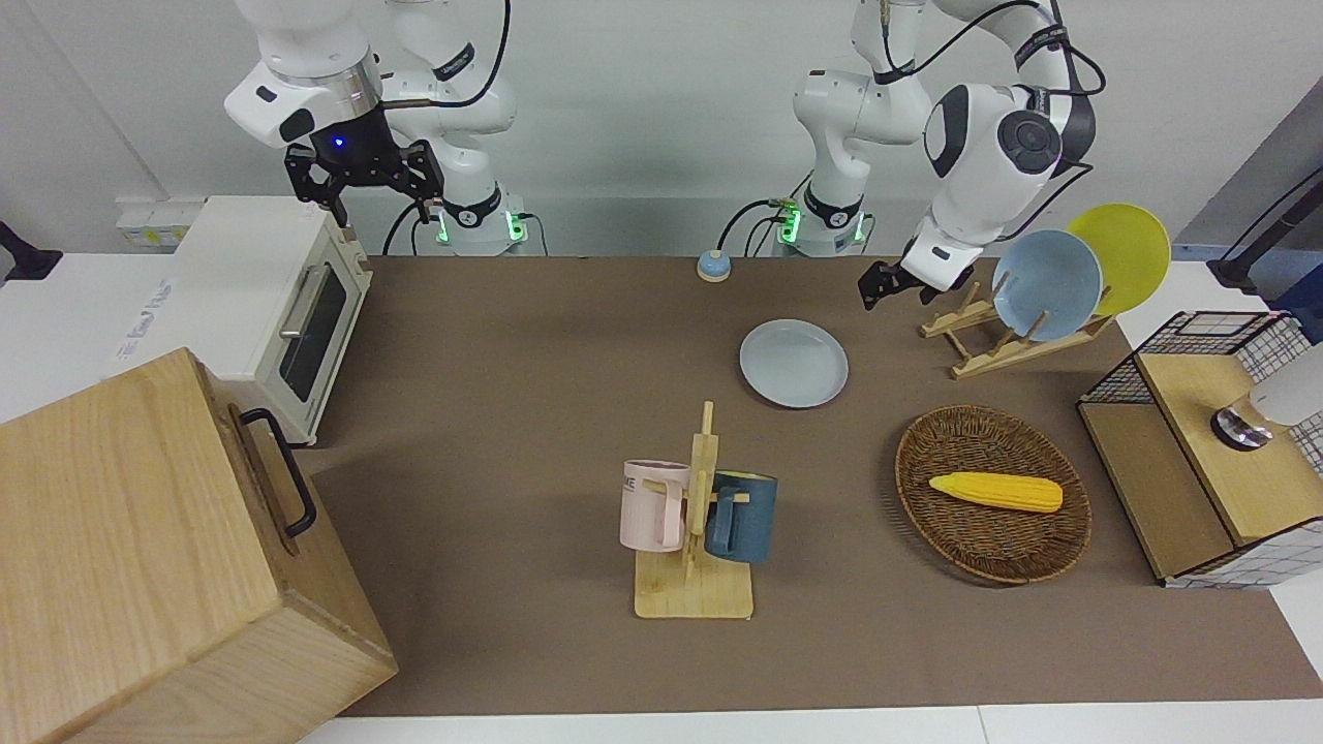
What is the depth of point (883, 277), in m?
0.860
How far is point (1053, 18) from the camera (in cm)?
75.6
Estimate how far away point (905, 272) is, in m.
0.860
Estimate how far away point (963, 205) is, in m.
0.713
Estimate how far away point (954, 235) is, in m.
0.750
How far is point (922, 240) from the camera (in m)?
0.766
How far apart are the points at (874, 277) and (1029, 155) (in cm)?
25.9
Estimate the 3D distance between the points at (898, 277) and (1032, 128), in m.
0.257
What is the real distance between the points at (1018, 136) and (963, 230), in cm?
12.1
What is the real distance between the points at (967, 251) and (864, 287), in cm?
16.8
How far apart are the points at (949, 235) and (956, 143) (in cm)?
10.4
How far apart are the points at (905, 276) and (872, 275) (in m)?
0.044
